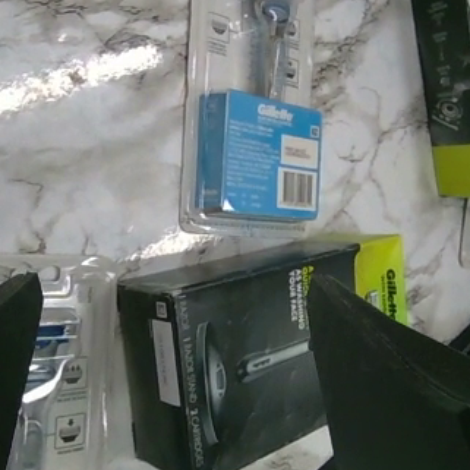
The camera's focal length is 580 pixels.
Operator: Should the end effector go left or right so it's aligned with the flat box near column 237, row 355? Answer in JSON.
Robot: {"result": "right"}
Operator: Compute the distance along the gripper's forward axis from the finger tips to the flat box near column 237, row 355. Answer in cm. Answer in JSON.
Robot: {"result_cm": 4.8}
